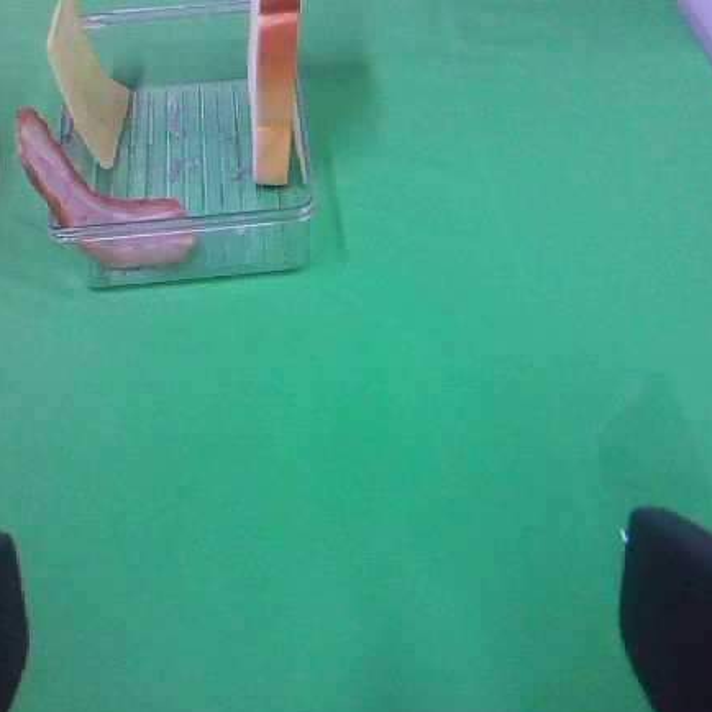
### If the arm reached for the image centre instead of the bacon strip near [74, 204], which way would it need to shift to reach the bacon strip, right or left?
Left.

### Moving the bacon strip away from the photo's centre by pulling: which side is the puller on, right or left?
Left.

